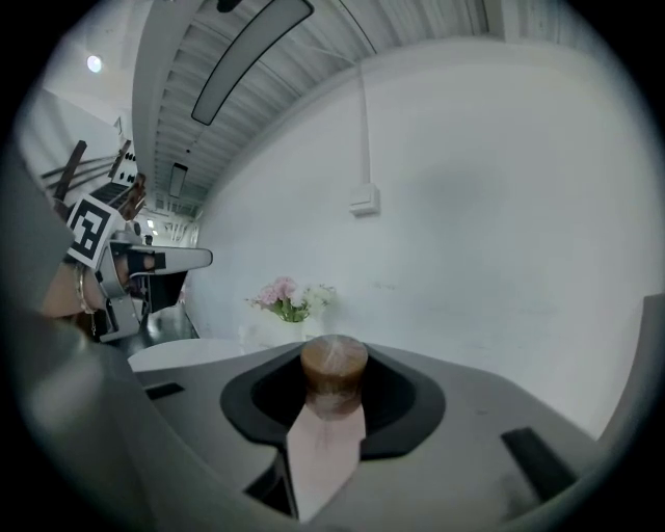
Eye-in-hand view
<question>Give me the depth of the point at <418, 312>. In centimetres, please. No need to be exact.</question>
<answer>37</answer>
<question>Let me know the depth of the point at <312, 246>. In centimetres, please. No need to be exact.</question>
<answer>62</answer>
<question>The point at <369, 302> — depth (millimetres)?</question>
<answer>455</answer>
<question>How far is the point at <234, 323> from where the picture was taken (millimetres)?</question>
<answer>984</answer>
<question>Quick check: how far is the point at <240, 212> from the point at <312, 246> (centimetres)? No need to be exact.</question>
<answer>91</answer>
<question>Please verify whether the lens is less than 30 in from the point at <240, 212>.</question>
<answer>No</answer>
